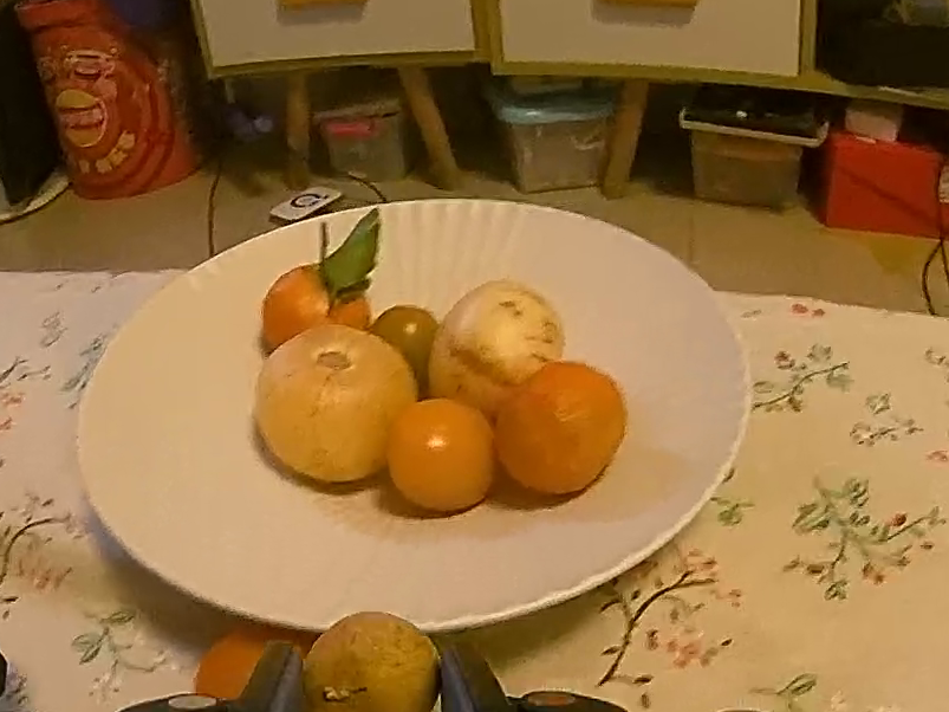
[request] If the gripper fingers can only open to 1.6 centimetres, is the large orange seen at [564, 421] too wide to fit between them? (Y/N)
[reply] Y.
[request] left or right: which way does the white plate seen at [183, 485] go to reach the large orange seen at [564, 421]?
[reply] Right.
